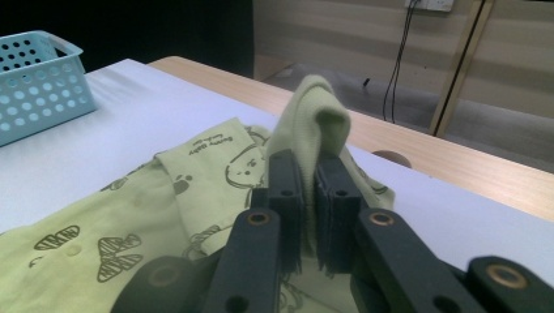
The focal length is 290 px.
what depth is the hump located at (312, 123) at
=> It's about 10.4 centimeters away.
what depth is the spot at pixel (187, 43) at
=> It's about 107.4 centimeters away.
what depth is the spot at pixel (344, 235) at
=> It's about 7.8 centimeters away.
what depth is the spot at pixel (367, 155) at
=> It's about 30.5 centimeters away.
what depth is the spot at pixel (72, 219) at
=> It's about 24.5 centimeters away.
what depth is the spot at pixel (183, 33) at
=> It's about 104.6 centimeters away.
